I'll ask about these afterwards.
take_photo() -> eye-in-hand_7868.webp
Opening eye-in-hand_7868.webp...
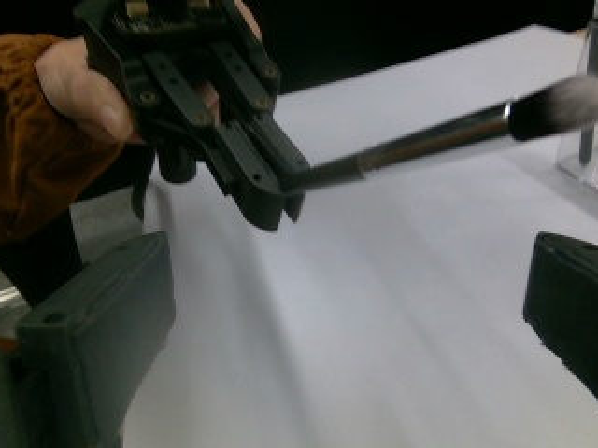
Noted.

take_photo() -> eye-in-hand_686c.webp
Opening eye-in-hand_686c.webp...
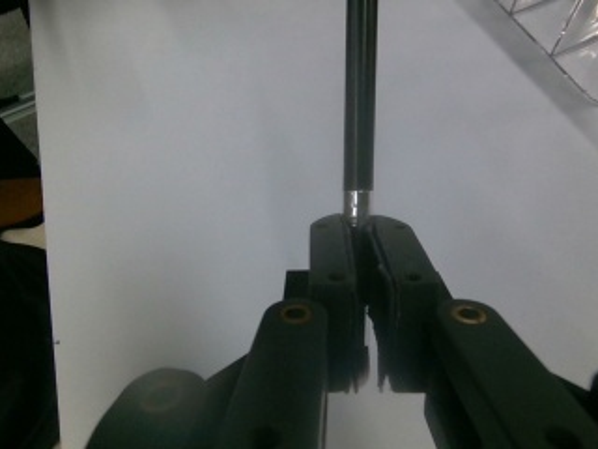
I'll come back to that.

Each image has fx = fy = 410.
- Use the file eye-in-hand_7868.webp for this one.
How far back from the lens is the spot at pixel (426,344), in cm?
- It's 20.6 cm away.
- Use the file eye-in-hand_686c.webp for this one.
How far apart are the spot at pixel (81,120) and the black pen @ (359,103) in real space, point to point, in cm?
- I get 25.2 cm.
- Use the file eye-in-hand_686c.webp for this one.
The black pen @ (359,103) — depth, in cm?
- I'd say 7.8 cm.
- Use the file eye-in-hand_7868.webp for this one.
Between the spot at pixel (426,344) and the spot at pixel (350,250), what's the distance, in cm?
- It's about 8.2 cm.
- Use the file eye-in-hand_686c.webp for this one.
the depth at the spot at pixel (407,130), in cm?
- Somewhere near 23.0 cm.
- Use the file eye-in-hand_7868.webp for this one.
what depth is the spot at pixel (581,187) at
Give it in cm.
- About 27.1 cm.
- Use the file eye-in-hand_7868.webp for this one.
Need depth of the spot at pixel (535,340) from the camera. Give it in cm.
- It's 19.6 cm away.
